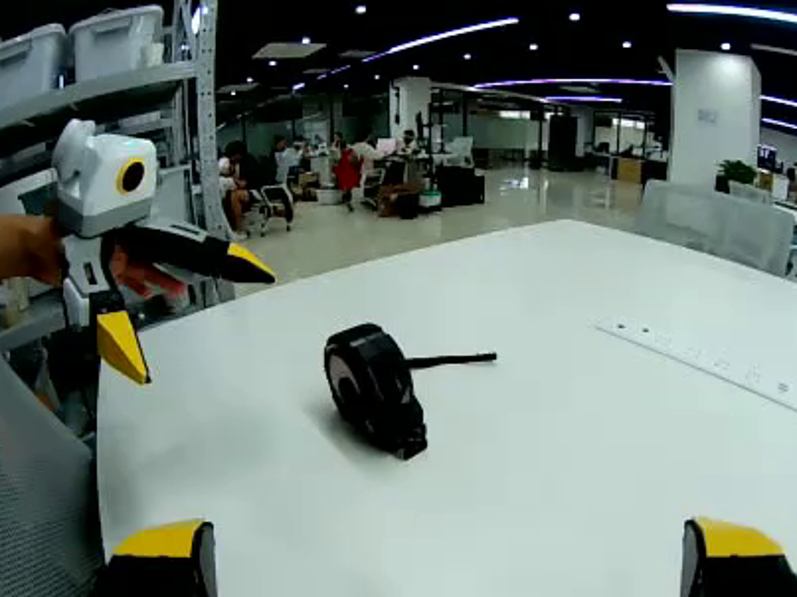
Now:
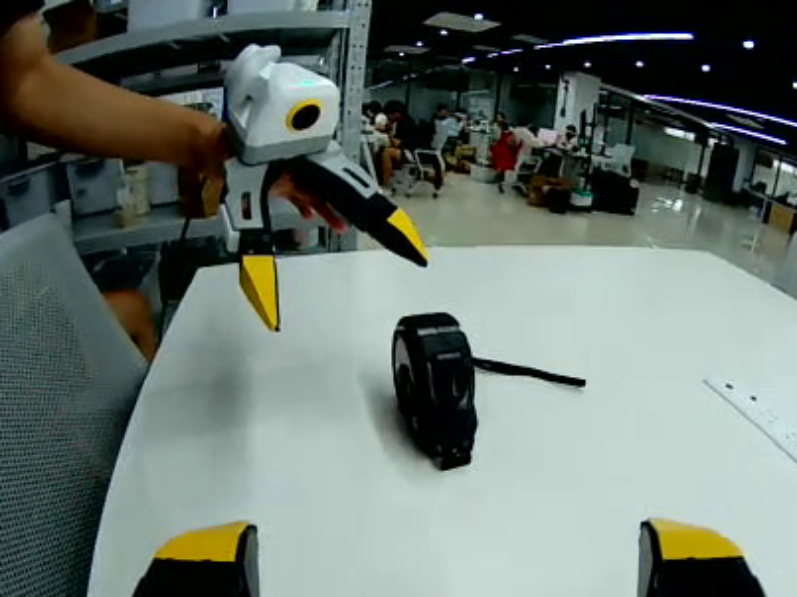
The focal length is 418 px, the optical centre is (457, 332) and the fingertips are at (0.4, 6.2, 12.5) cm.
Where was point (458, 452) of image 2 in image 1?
[415, 440]
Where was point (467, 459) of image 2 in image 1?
[424, 444]
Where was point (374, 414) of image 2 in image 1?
[324, 429]
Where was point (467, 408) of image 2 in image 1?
[410, 400]
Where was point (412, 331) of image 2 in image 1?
[345, 345]
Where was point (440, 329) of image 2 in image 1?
[368, 337]
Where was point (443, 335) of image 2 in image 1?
[373, 341]
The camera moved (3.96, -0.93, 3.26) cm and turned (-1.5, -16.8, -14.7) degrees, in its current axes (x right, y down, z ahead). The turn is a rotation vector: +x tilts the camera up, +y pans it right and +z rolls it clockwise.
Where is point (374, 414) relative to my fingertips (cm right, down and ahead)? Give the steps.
Same point in image 1: (324, 429)
Lens distortion: too large to triangulate
Estimated depth ≈ 33.4 cm
Right of the camera ≈ -6.8 cm
Down from the camera ≈ 6.8 cm
Offset = (right, down, depth) − fingertips = (-6.8, 6.8, 33.4) − (0.4, 6.2, 12.5) = (-7.2, 0.6, 20.9) cm
Between the fingers? no
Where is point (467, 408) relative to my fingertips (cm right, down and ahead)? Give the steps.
Same point in image 1: (410, 400)
Lens distortion: small
With the camera's turn undone = (410, 400) rotated by (1.5, 16.8, 14.7) degrees = (518, 391)
Disparity in x = 518 − 467 = 51 px
Pixels from centre = 518 − 457 = 61 px
Depth = (focal length × move right − pixels from centre × move ahead) ÷ disparity = (418 × 3.96 − 61 × 3.26) ÷ 51 = (1655.28 − 198.86) ÷ 51 = 1456.42 ÷ 51 = 28.6 cm
Right of the camera = (x − centre x) × depth ÷ focal length = (467 − 457) × 28.6 ÷ 418 = 0.7 cm
Down from the camera = (y − centre y) × depth ÷ focal length = (408 − 332) × 28.6 ÷ 418 = 5.2 cm
Offset = (right, down, depth) − fingertips = (0.7, 5.2, 28.6) − (0.4, 6.2, 12.5) = (0.3, -1.0, 16.1) cm
Between the fingers? no
